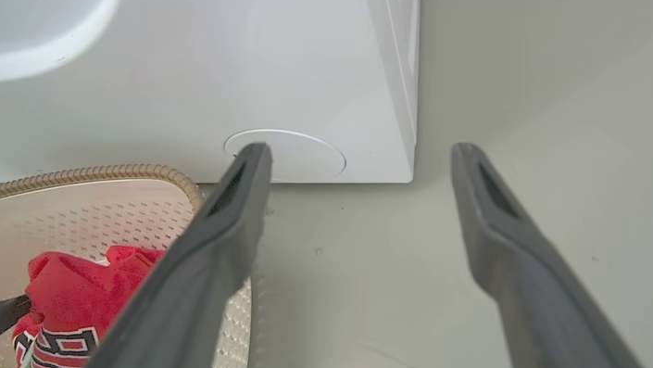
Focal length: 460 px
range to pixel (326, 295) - 467 millimetres.
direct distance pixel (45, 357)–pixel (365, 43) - 340 millimetres.
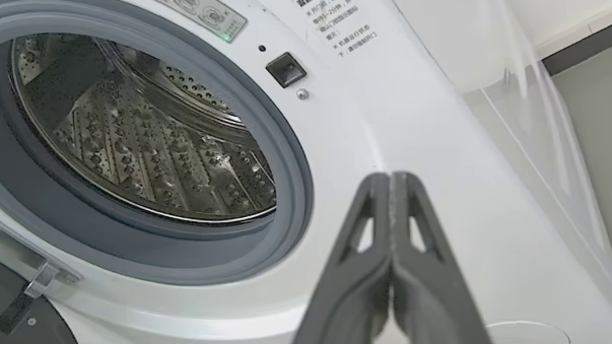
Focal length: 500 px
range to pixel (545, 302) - 464 millimetres.
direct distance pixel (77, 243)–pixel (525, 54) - 639 millimetres.
